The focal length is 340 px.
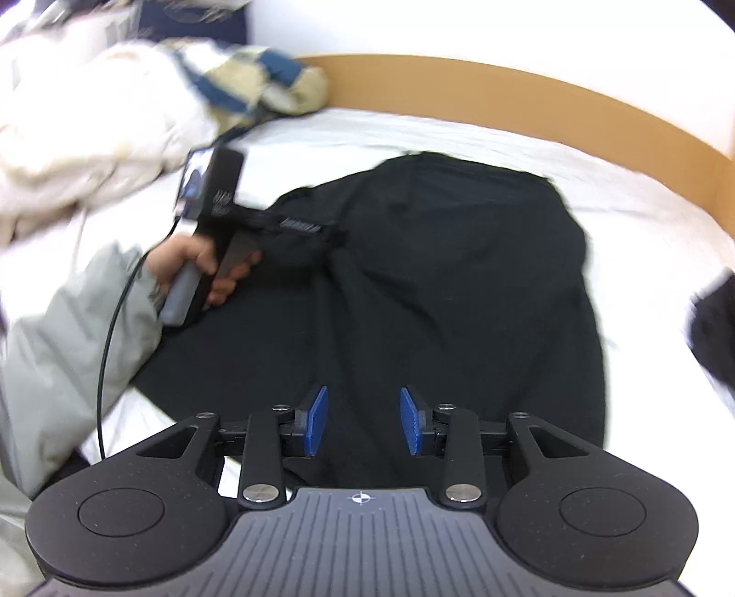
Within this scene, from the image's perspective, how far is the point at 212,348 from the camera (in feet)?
0.884

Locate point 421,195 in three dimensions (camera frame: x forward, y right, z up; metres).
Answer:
(0.467, 0.080, 0.163)

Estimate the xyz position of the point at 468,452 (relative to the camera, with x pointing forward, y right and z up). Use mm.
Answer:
(71, 23, -33)

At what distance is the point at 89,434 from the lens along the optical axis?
0.208 metres

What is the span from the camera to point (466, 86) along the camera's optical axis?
0.814 meters

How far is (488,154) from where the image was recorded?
672 millimetres

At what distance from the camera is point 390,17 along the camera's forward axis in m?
0.817

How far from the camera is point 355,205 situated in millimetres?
433

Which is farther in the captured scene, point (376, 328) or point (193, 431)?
point (376, 328)

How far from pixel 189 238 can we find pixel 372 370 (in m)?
0.199

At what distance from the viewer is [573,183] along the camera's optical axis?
59.4cm

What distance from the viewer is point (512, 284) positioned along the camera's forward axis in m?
0.308

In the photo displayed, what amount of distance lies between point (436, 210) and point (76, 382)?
1.481 feet

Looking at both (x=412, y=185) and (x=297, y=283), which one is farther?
(x=412, y=185)

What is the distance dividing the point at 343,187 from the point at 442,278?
0.793 feet

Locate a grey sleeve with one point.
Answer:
[69, 331]

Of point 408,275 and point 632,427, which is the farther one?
point 408,275

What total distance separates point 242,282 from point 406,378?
19.0 centimetres
